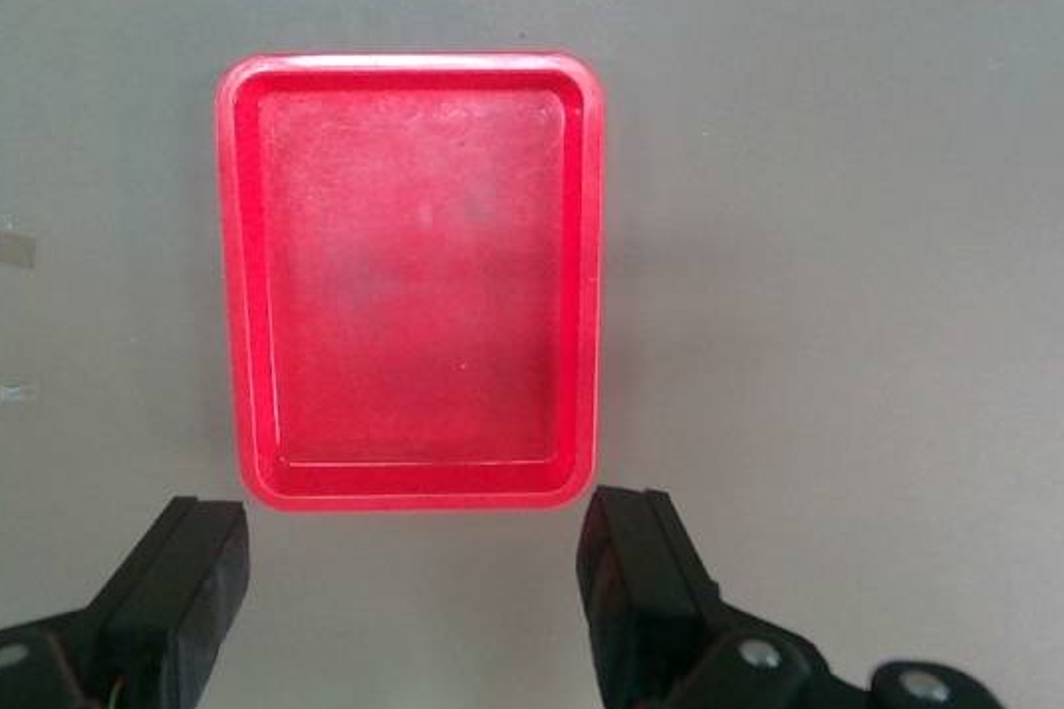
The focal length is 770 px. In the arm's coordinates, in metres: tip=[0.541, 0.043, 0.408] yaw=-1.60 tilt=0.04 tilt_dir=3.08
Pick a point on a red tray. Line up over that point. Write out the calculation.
Red tray: pixel (237, 284)
Where the gripper would land: (450, 258)
Gap right in the picture: about -0.152 m
Gap up in the picture: about -0.012 m
Picture right, in the arm's axes = (cos(yaw), sin(yaw)) = (cos(-1.60), sin(-1.60)) = (-0.029, -1.000)
Picture up, in the arm's axes = (-sin(yaw), cos(yaw)) = (1.000, -0.029)
Move = gap right * picture right + gap up * picture up = -0.152 * (-0.029, -1.000) + (-0.012) * (1.000, -0.029) = (-0.008, 0.152) m
Goal = tip + move = (0.541, 0.043) + (-0.008, 0.152) = (0.533, 0.195) m
Distance to move = sqrt((-0.008)^2 + 0.152^2) = 0.152 m
Lined up before moving (within 0.02 m)? 0.152 >= 0.02, so no
